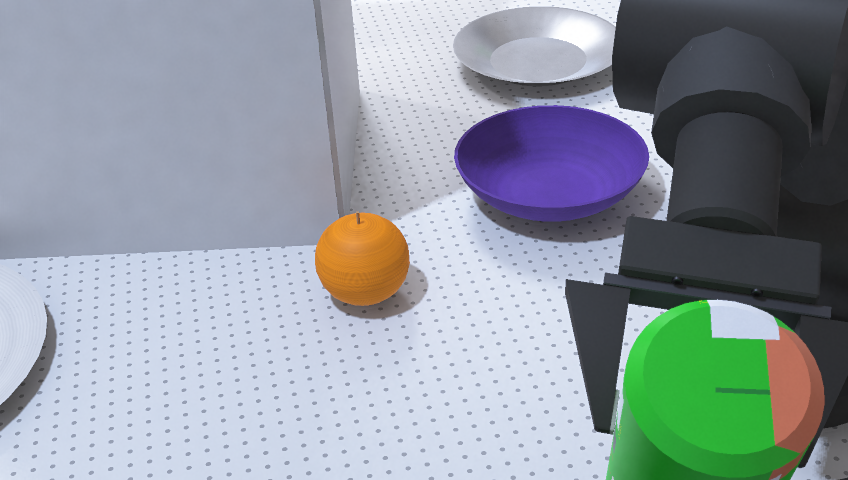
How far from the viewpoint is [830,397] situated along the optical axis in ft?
1.53

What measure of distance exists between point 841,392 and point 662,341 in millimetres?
373

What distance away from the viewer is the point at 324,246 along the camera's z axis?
845 mm

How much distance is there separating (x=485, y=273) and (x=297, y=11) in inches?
9.92

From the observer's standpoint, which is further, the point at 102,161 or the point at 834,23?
the point at 102,161

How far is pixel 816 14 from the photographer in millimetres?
522

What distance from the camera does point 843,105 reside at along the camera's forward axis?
2.183 feet

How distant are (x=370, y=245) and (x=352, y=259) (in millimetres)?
17

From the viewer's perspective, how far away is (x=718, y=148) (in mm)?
514

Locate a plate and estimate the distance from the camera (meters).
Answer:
(536, 45), 1.209 meters

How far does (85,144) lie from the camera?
883 mm

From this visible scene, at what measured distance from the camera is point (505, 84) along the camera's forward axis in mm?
1151

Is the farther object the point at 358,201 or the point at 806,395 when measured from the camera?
the point at 358,201

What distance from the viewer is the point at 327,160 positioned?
0.89 m

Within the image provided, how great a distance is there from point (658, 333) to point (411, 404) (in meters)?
0.40

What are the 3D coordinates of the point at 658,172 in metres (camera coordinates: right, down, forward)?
(0.209, -0.060, 1.004)

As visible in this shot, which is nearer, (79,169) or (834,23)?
(834,23)

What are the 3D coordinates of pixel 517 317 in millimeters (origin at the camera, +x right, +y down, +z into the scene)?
(71, 59, 853)
